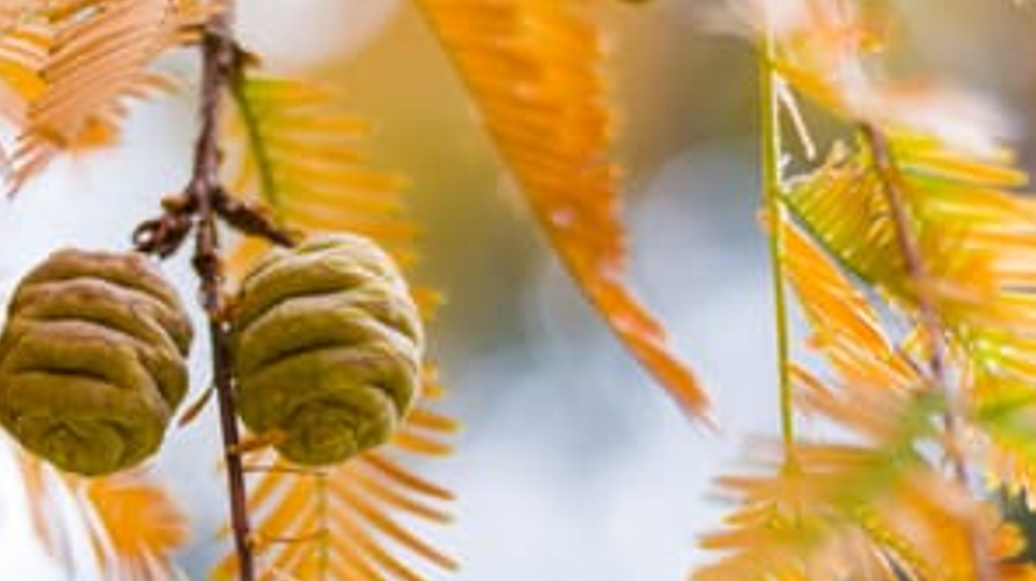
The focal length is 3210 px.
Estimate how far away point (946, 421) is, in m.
0.23
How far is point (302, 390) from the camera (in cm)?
27.6
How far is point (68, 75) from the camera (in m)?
0.26
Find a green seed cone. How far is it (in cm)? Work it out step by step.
Position in the image: (327, 348)
Edges: (320, 463), (330, 236)
Size in pixels = sqrt((330 - 320)^2 + (463 - 236)^2) = 227 px
Real size: about 2.0 cm
Distance = focal length * real size / size in pixels = 3210 * 2.0 / 227 = 28.3 cm
